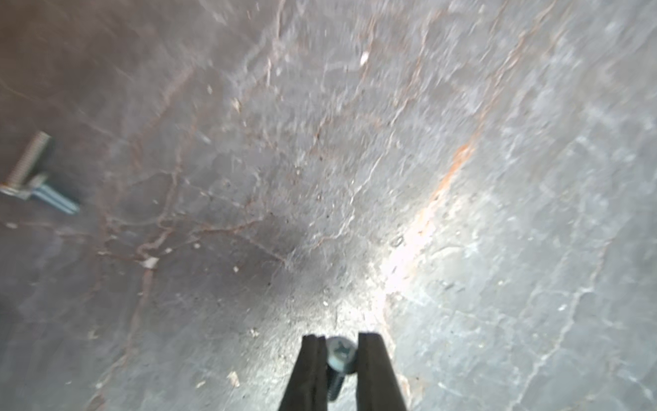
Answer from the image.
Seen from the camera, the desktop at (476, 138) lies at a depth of 13.8 centimetres.
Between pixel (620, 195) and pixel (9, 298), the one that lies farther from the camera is pixel (620, 195).
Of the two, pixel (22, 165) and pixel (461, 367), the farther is pixel (461, 367).
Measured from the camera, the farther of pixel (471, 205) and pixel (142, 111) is pixel (471, 205).
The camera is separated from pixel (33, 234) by 12.4 centimetres.
